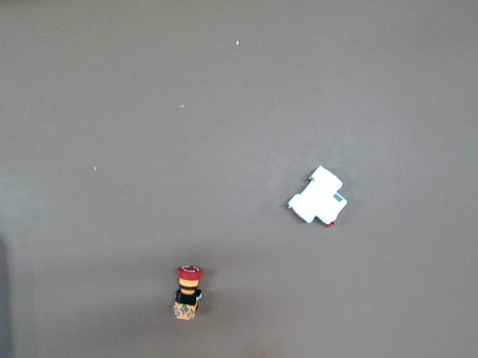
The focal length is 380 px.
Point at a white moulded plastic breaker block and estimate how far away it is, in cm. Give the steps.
Pixel: (319, 201)
Opposite edges: (305, 219), (338, 178)
Apparent size = √((338 - 305)² + (219 - 178)²) = 53 px
Physical size ≈ 7.7 cm
Depth = focal length · physical size / apparent size = 380 · 7.7 / 53 = 55.2 cm
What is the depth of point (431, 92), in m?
0.575
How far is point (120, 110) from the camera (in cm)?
58.1
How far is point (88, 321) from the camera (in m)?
0.604
